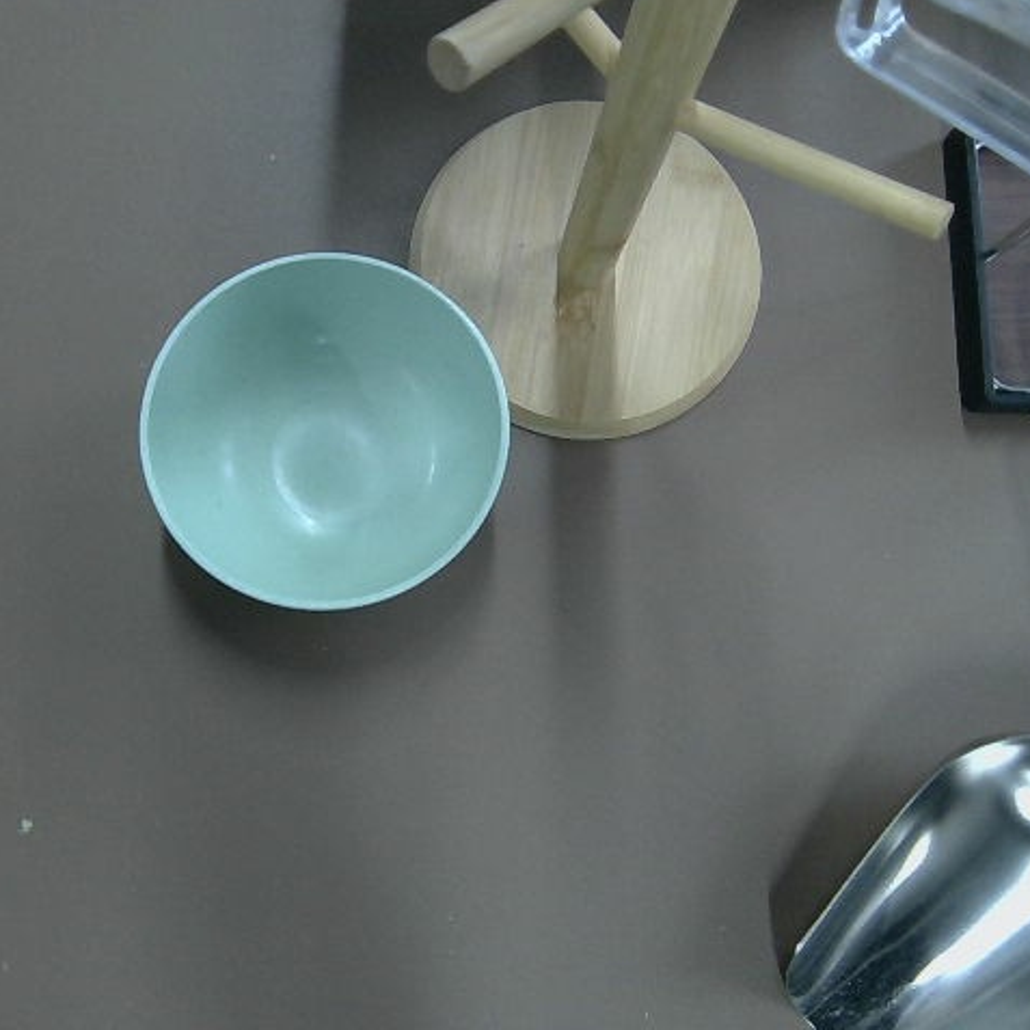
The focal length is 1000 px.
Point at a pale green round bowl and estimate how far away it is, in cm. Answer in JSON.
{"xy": [327, 432], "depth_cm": 41.6}
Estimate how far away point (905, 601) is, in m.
0.41
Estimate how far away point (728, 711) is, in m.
0.41
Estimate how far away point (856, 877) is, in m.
0.37
